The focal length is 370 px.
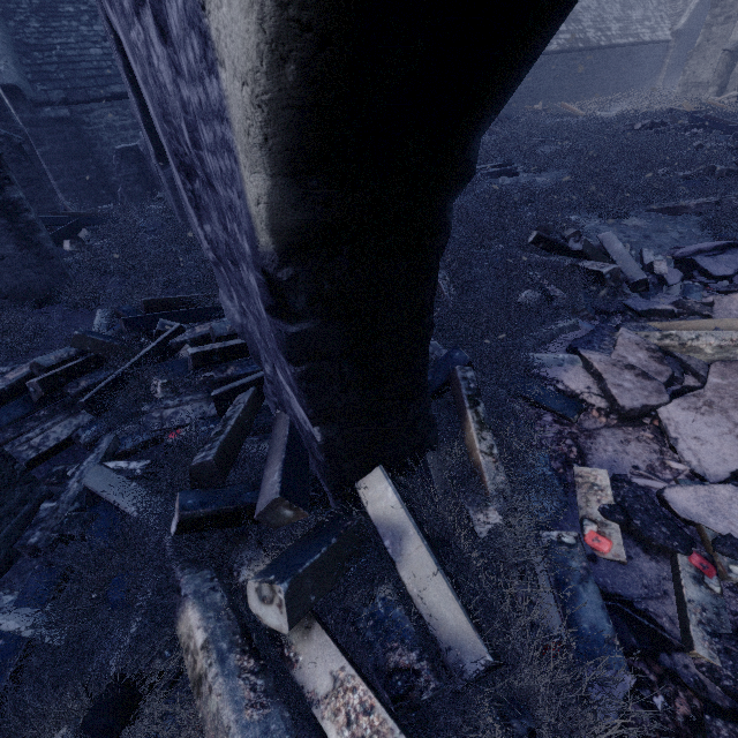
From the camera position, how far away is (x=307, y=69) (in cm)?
82

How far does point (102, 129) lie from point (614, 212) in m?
14.5

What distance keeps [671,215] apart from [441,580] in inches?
321

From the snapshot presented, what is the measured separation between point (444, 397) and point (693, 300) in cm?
339

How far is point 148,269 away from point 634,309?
7042mm

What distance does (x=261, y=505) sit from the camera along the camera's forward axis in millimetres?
2113

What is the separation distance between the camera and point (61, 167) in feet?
36.7

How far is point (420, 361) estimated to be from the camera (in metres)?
2.14

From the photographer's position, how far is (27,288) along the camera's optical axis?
5.95 meters

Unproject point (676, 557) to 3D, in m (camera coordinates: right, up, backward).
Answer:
(1.83, -1.12, -2.19)

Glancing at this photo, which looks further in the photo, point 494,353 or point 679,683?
point 494,353

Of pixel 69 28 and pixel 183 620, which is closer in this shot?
pixel 183 620

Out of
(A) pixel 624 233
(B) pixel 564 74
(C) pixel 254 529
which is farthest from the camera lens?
(B) pixel 564 74

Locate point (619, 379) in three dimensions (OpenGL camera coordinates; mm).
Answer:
(2194, -96, -3229)

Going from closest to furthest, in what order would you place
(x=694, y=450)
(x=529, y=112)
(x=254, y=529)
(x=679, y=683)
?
(x=679, y=683) → (x=254, y=529) → (x=694, y=450) → (x=529, y=112)

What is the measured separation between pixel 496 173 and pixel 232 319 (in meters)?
9.38

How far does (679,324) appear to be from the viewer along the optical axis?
3789 mm

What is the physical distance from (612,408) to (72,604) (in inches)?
161

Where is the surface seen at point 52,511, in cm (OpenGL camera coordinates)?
(-234, -105, -273)

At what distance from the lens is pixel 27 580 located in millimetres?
2492

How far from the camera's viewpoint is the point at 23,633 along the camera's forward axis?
2.12 m

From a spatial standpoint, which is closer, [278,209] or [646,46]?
[278,209]

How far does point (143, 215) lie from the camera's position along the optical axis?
9.84 m
